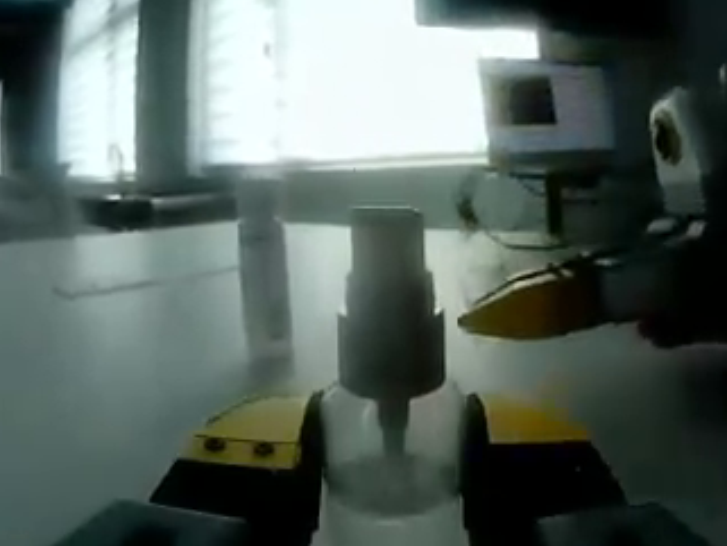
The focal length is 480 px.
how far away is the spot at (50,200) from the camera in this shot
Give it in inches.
39.9 in
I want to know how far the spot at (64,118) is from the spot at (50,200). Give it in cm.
314.0 cm
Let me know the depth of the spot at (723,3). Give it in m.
0.760 m
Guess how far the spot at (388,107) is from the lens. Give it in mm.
1586 mm
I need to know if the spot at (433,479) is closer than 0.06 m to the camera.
No
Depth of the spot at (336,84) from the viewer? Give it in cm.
170.2 cm
